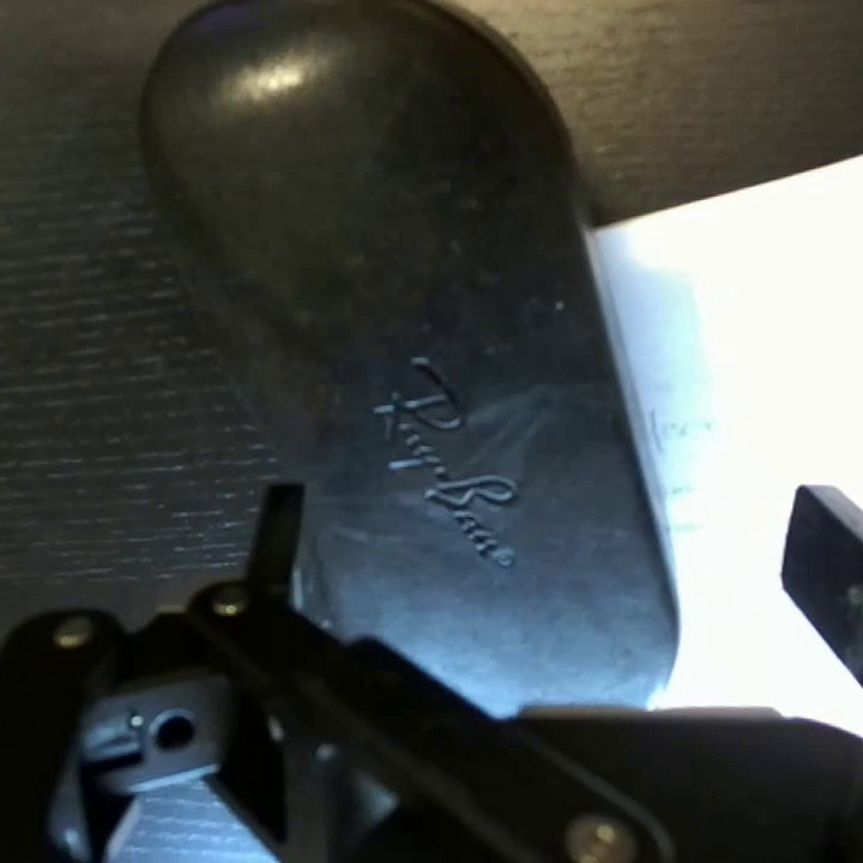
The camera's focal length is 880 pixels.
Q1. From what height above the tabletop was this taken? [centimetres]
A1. 19.5

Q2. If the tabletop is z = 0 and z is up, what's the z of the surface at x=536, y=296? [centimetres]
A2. 4.4

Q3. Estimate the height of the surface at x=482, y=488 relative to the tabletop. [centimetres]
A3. 4.5

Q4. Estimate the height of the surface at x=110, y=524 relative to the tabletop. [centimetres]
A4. 0.0

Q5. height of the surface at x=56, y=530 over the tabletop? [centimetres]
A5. 0.0

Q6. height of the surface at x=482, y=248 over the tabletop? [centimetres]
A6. 4.4

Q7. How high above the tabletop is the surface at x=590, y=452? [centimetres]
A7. 4.5

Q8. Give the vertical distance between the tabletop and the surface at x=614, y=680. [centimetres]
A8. 4.4

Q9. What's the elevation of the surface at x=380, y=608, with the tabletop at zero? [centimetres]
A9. 4.3

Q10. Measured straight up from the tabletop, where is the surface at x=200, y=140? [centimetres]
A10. 3.9

